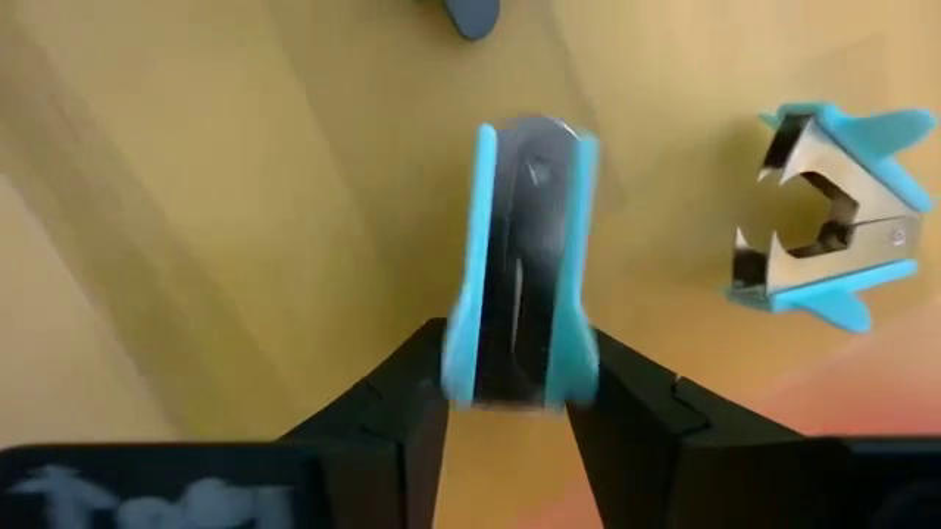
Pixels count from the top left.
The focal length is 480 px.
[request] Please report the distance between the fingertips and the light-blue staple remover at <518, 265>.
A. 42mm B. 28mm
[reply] B
